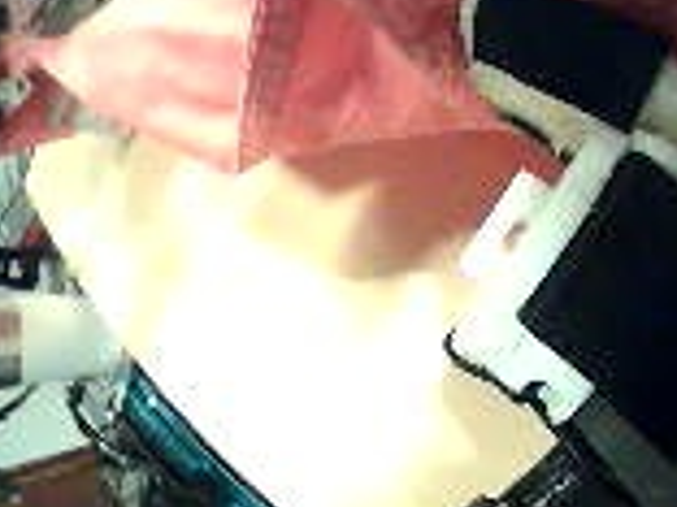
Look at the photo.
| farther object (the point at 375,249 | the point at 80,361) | point at 80,361 |
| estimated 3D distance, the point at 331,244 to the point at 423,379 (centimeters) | 8.9 |
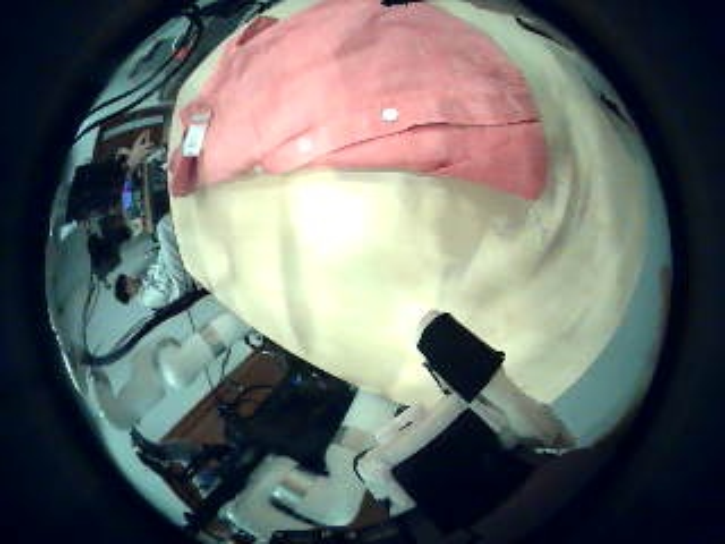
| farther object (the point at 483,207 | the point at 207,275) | point at 207,275 |
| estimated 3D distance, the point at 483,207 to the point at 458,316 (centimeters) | 11.4 |
